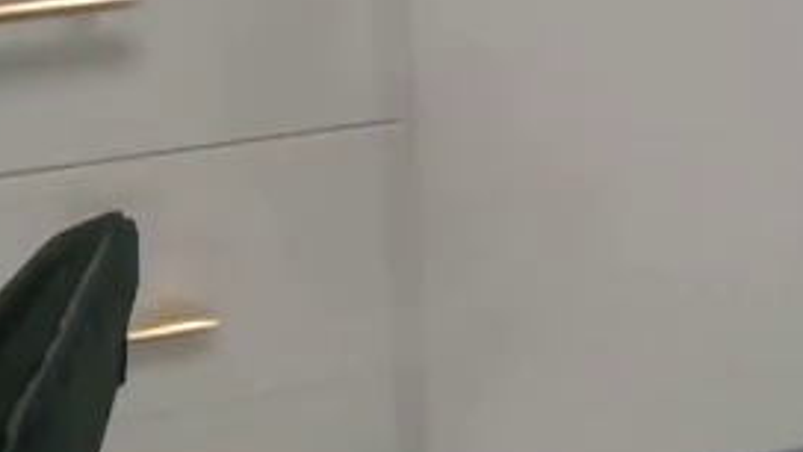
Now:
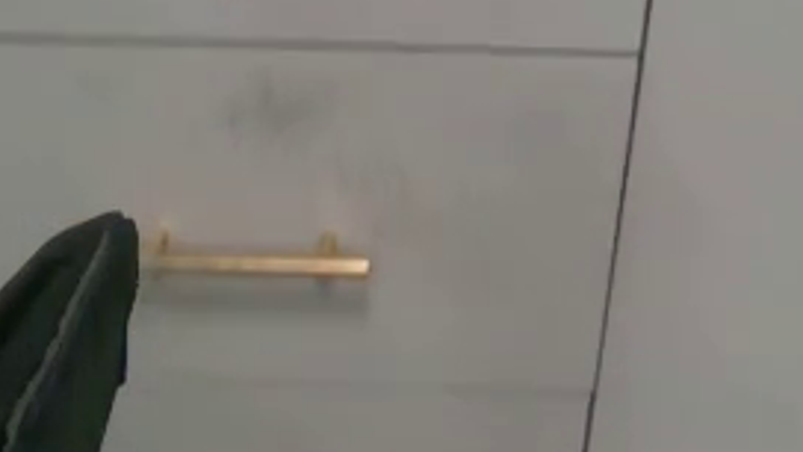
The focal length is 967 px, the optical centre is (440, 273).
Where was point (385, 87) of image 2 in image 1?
[194, 180]
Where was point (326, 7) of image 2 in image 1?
[132, 131]
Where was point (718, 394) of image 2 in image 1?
[507, 344]
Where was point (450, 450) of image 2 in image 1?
[300, 435]
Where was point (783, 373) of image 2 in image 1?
[553, 318]
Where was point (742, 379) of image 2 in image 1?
[523, 329]
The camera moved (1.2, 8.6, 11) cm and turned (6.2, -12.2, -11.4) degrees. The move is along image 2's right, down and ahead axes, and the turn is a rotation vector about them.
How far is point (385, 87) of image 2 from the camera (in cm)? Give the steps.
Same point in image 1: (194, 180)
Lens distortion: small
With the camera's turn undone = (194, 180) rotated by (-6.2, 12.2, 11.4) degrees = (417, 261)
Parallax in y = 261 - 87 = 174 px
Pixels from centre = 261 - 273 = -12 px
Depth = (focal length * move down - pixels from centre * move ahead) / parallax = (967 * 8.6 - (-12) * 11) / 174 = (8316.2 - (-132)) / 174 = 8448.2 / 174 = 48.6 cm
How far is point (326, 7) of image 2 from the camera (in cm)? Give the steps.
Same point in image 1: (132, 131)
Lens distortion: small
With the camera's turn undone = (132, 131) rotated by (-6.2, 12.2, 11.4) degrees = (370, 205)
Parallax in y = 205 - 7 = 198 px
Pixels from centre = 205 - 273 = -68 px
Depth = (focal length * move down - pixels from centre * move ahead) / parallax = (967 * 8.6 - (-68) * 11) / 198 = (8316.2 - (-748)) / 198 = 9064.2 / 198 = 45.8 cm
